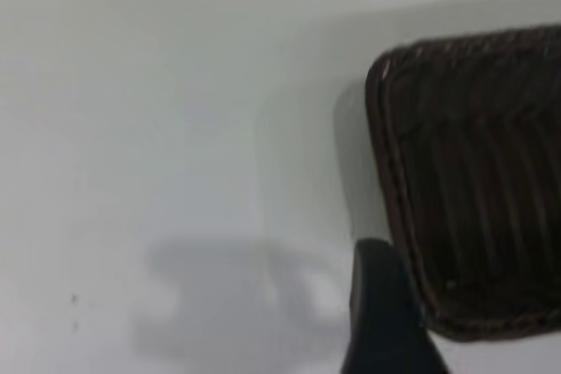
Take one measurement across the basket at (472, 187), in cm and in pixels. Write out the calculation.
Real size ≈ 19.6 cm
Opposite edges: (462, 36), (462, 341)
Apparent size = 341 − 36 = 305 px
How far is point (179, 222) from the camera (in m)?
0.481
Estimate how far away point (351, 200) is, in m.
0.486
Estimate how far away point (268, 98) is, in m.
0.507
